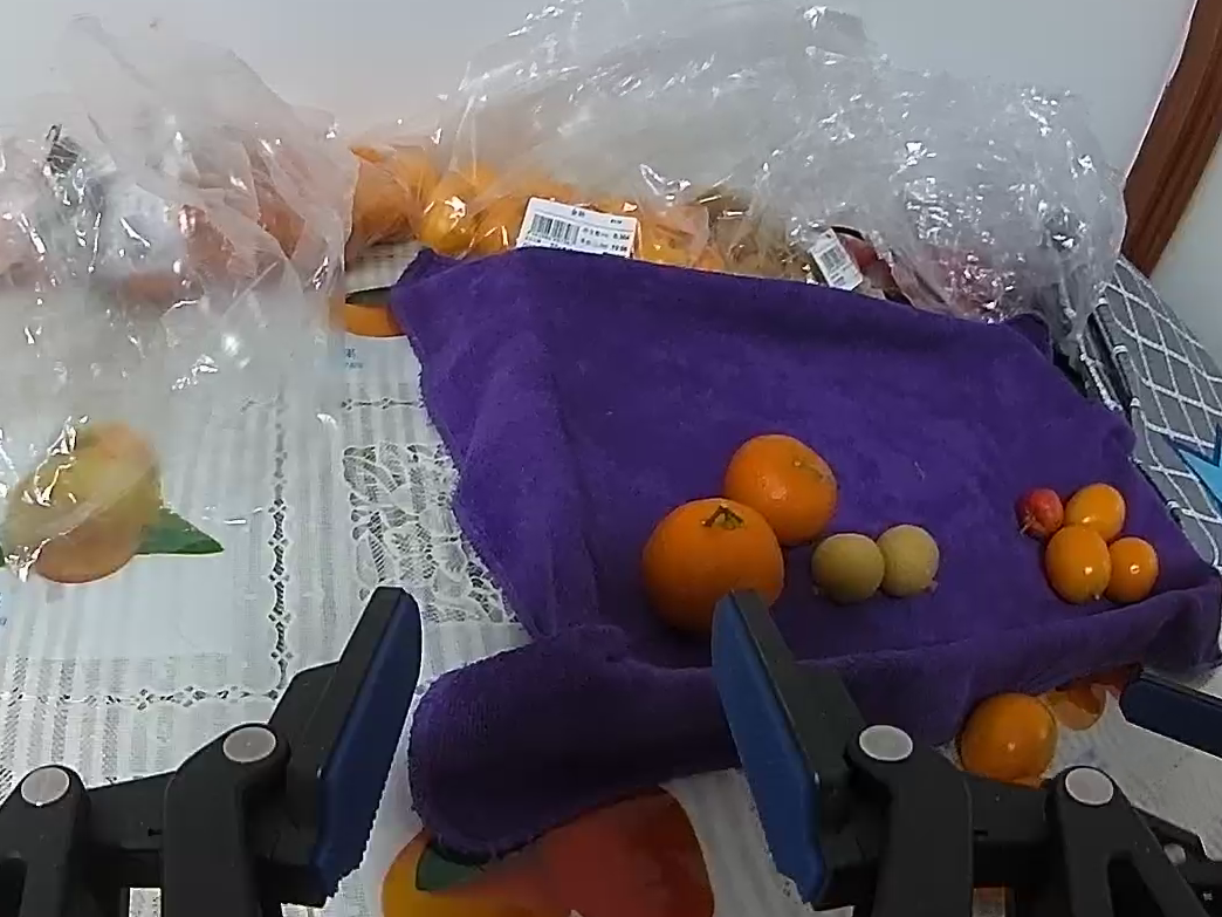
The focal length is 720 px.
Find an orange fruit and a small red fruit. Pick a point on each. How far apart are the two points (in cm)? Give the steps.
Orange fruit: at (711, 547), depth ≈ 20.0 cm
Small red fruit: at (1043, 510), depth ≈ 28.2 cm
Gap across the image ≈ 18.2 cm
Depth gap = 28.2 - 20.0 = 8.2 cm
Distance = √(gap across the image² + depth gap²) = √(18.2² + 8.2²) = 20.0 cm
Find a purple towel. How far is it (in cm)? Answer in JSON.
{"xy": [594, 394], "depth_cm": 28.6}
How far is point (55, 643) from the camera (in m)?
0.160
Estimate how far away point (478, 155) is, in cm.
36.0
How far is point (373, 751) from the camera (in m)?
0.085
